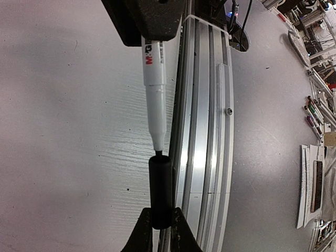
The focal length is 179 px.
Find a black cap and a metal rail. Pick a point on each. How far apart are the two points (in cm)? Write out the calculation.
Black cap: pixel (160, 181), depth ≈ 7.9 cm
Metal rail: pixel (202, 158), depth ≈ 23.1 cm
Offset across the image ≈ 5.7 cm
Depth offset = 23.1 − 7.9 = 15.2 cm
Total distance = √(offset across the image² + depth offset²) = √(5.7² + 15.2²) = 16.2 cm
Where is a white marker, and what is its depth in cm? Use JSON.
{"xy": [153, 73], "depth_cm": 7.1}
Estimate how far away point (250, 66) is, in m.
0.320
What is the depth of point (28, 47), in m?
0.174
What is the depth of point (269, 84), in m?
0.337
